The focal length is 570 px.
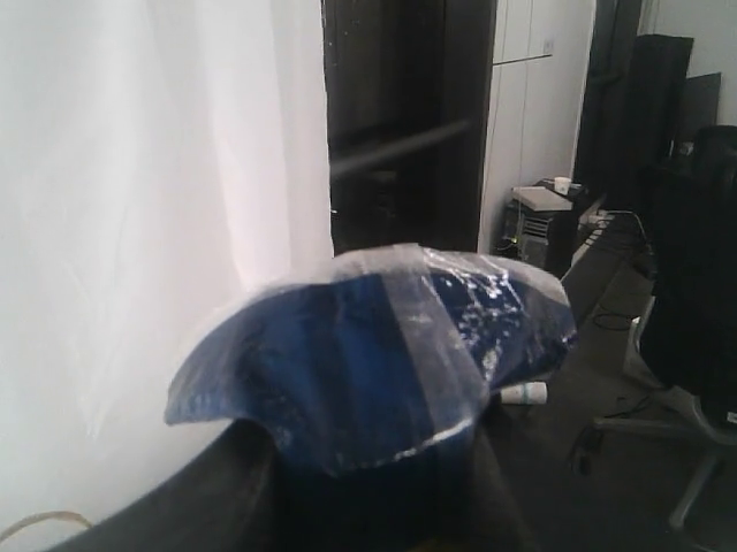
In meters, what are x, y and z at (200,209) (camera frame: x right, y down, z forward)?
(-0.187, -0.046, 0.642)

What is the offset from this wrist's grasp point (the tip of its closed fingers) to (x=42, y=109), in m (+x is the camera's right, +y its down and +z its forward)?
(-0.276, -0.151, 0.365)

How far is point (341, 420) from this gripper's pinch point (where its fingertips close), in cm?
3.1

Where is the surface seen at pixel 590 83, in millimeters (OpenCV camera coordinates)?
(1275, -954, 3259)

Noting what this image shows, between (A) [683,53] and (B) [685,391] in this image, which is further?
(A) [683,53]

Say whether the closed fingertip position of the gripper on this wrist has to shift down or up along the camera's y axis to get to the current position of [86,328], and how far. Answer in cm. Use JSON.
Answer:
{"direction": "down", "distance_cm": 4.5}

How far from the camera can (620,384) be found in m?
2.221

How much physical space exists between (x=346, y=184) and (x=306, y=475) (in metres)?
2.170

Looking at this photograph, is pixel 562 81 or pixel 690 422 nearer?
pixel 690 422

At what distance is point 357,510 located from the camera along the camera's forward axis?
7.1 centimetres

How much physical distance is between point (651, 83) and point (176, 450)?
3342 mm

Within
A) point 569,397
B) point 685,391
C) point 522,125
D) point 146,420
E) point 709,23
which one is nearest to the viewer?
point 146,420

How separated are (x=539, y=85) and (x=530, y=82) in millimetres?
121

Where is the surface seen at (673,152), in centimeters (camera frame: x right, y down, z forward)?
(181.3, -58.1, 338.8)

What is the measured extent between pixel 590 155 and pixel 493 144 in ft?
4.614

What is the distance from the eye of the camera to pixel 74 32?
49.0 centimetres

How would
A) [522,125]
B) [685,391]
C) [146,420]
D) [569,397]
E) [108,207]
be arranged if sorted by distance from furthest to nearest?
1. [522,125]
2. [569,397]
3. [685,391]
4. [146,420]
5. [108,207]

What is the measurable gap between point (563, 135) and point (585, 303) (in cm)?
90.6

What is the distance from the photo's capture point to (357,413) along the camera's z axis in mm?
91

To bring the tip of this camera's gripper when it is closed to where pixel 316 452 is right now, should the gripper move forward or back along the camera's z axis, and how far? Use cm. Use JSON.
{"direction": "back", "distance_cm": 3.9}

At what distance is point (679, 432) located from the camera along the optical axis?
1.739m

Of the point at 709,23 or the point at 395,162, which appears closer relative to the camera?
the point at 395,162

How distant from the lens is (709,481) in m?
1.598

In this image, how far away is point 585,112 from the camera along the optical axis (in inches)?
131.23

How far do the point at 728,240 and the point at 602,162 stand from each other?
2305 millimetres

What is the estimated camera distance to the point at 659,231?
1.521 meters

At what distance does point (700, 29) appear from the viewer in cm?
318.8
